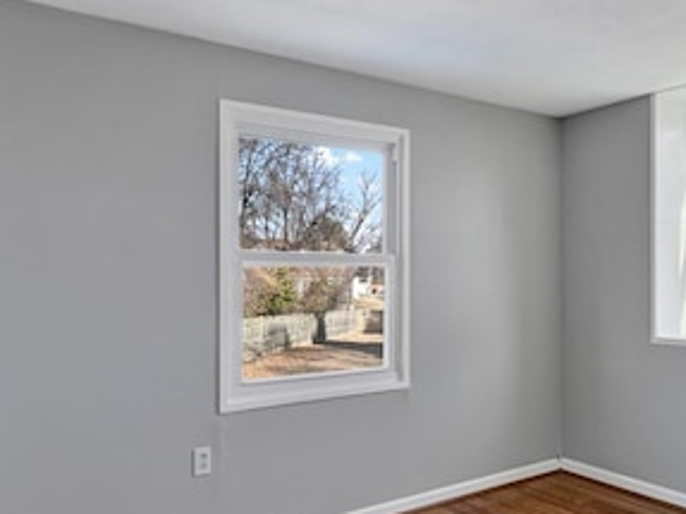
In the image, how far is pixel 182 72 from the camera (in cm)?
295

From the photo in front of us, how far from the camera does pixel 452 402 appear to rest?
3740mm

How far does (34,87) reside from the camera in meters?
2.64

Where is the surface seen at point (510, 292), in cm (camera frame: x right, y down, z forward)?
(104, 22, 400)

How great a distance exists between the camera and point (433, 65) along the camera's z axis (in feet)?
10.7

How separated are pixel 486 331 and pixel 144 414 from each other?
2010 millimetres

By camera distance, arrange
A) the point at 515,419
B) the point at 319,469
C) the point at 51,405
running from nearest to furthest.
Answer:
the point at 51,405 → the point at 319,469 → the point at 515,419

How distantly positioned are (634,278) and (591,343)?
51cm

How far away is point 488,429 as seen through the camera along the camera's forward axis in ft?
12.7

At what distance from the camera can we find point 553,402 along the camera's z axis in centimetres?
415

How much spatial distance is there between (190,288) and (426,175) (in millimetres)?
1464

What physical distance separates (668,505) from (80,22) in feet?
12.1

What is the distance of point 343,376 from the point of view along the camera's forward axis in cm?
341

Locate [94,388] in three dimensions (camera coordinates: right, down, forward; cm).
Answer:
(-97, 52, 271)

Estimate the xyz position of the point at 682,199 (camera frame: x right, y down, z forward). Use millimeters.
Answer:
(1974, -331, 3685)

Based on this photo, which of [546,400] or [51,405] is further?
[546,400]

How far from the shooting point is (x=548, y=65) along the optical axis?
320 centimetres

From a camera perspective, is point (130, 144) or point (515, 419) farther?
point (515, 419)

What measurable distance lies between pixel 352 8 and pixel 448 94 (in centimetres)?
127

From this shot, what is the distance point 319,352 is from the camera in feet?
11.0

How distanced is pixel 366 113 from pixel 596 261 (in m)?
1.70

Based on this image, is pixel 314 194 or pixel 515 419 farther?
pixel 515 419

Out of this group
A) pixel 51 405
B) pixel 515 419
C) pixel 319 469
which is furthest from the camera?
pixel 515 419
